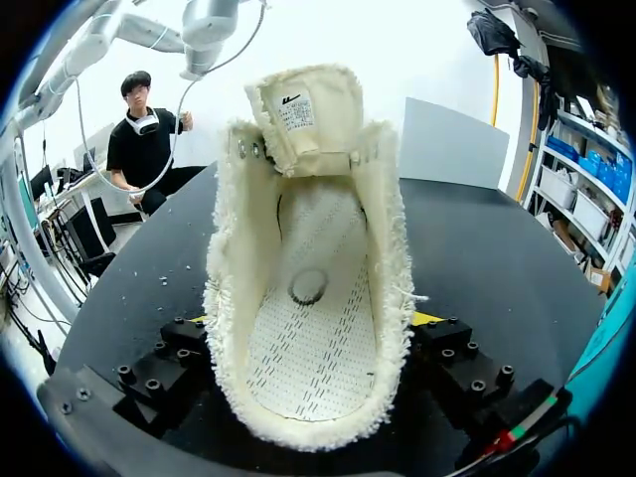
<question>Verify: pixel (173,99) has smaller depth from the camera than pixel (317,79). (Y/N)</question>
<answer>N</answer>
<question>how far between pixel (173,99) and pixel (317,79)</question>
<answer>173.4 cm</answer>
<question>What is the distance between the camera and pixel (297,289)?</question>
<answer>12.2 cm</answer>
